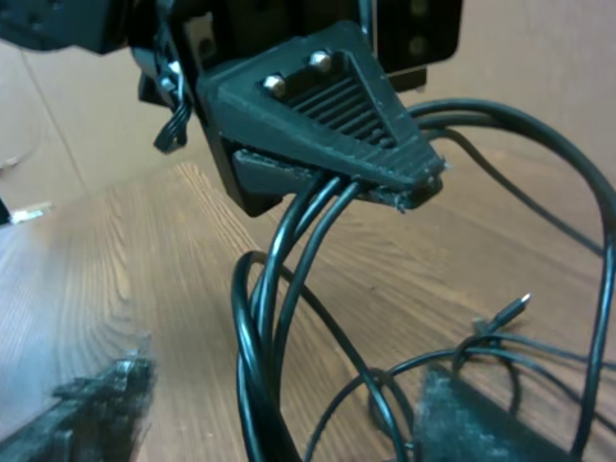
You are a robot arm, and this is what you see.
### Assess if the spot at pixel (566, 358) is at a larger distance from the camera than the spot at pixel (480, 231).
nope

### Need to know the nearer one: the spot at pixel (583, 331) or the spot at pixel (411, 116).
spot at pixel (411, 116)

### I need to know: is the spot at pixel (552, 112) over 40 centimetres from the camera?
yep

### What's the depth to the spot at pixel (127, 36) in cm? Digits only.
22.6

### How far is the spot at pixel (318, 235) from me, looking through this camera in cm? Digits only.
13.2

